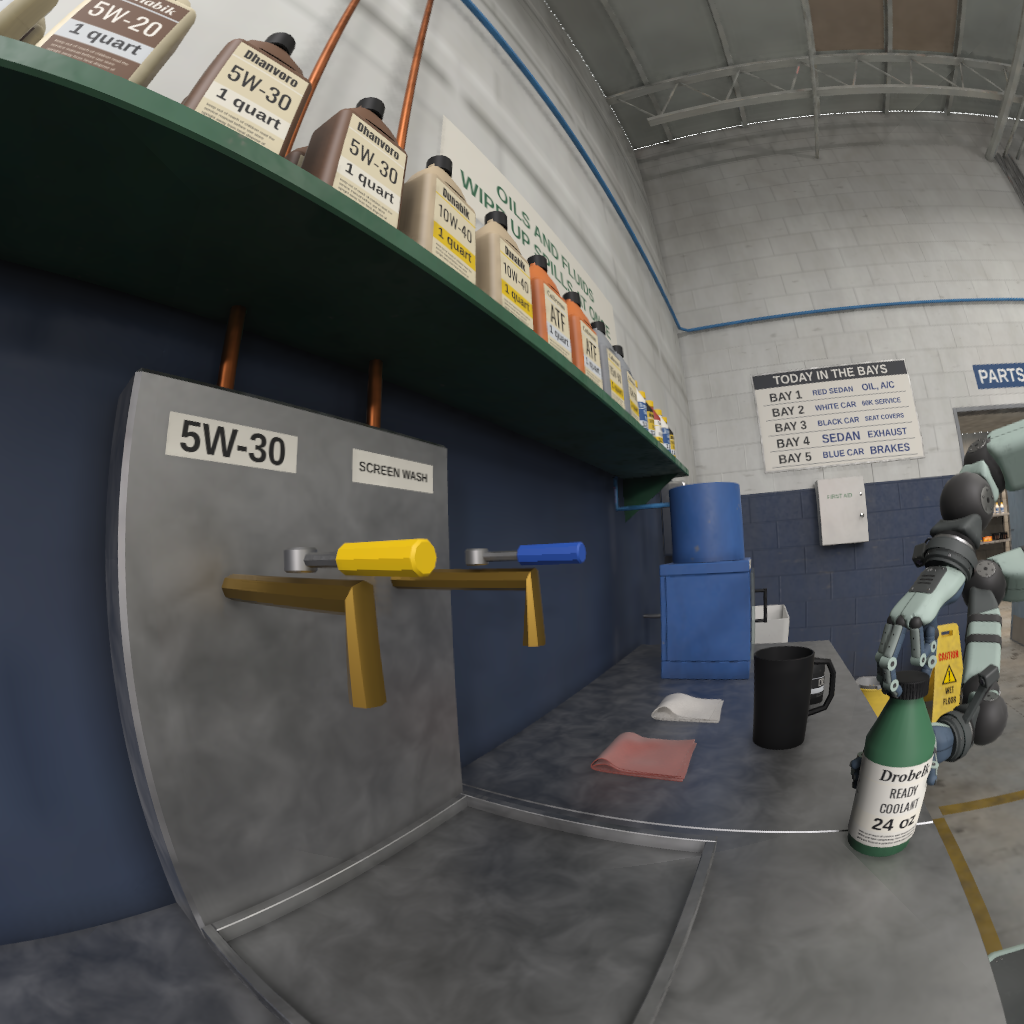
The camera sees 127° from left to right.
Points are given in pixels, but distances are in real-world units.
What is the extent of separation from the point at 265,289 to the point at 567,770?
76.0cm

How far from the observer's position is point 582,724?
0.860 m

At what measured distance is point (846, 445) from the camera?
2.727m

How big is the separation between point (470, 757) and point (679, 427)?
8.569 ft

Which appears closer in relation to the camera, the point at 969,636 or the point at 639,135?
the point at 969,636

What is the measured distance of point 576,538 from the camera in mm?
1154

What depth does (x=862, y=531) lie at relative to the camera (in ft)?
8.318

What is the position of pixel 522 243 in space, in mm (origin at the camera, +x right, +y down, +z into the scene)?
(27, -686, 1041)

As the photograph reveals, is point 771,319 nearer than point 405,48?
No

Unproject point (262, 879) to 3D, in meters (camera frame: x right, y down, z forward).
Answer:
(-0.230, 0.338, 0.284)

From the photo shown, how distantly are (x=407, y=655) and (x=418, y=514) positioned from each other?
0.166m

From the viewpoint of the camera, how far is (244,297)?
0.357 m

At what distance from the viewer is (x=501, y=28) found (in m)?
1.135

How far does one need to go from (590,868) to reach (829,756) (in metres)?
0.443

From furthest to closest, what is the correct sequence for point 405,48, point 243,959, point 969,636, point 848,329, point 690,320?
point 690,320 > point 848,329 > point 405,48 > point 969,636 > point 243,959

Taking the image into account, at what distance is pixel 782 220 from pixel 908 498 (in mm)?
2536

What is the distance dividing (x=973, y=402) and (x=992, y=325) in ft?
2.501

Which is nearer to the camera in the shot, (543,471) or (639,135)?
(543,471)

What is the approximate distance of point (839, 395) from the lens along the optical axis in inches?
108.55

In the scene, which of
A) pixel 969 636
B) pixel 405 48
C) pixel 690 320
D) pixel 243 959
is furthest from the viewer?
pixel 690 320

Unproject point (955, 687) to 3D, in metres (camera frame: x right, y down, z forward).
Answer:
(2.823, 1.117, 1.800)

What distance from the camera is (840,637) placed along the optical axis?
2.671m

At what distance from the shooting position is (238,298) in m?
0.356
